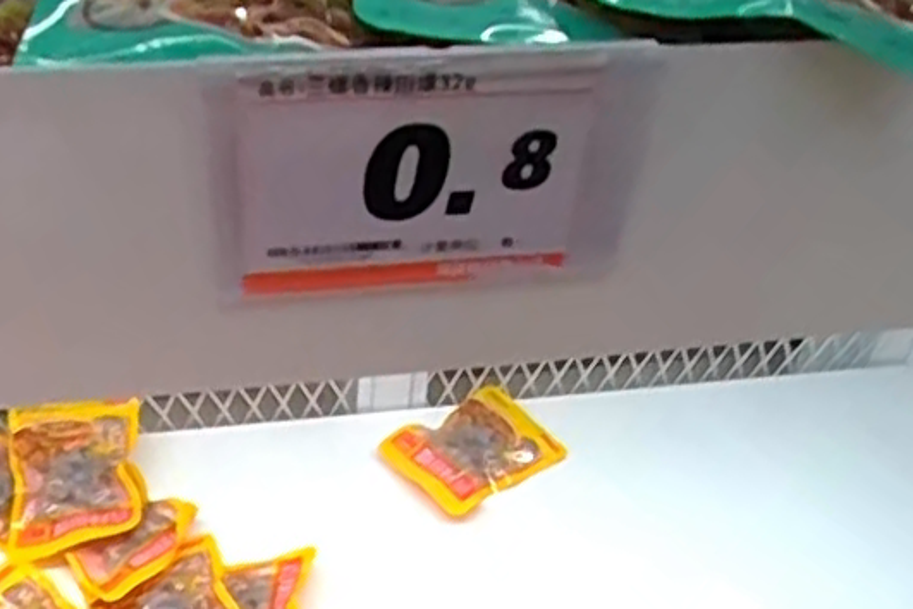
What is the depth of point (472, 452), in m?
0.742
